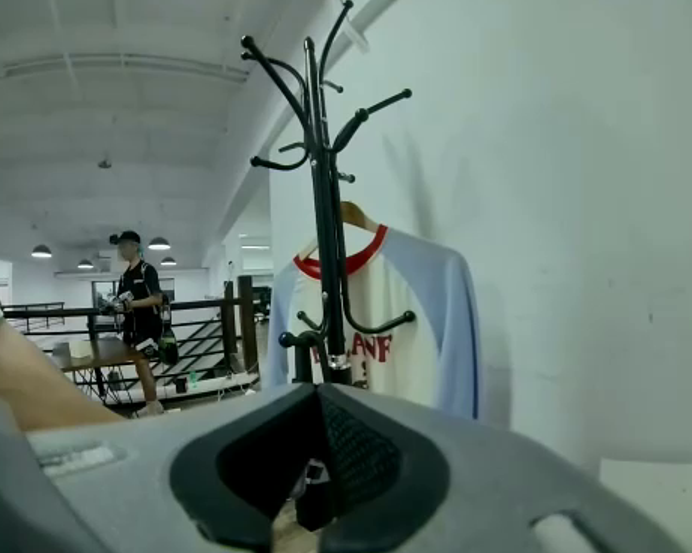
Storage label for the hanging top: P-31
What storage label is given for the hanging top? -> P-31
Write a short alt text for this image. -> A black coat rack and a hanging long-sleeved top seen from above a gripper in a white-walled room.
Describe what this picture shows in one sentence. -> A gripper with dark jaws faces a black coat rack and a cream and light blue top on a hanger by a white wall, while a person in dark clothes and a cap stands near a railing in the background.
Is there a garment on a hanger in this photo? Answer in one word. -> Yes
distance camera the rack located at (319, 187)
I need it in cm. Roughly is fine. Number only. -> 40
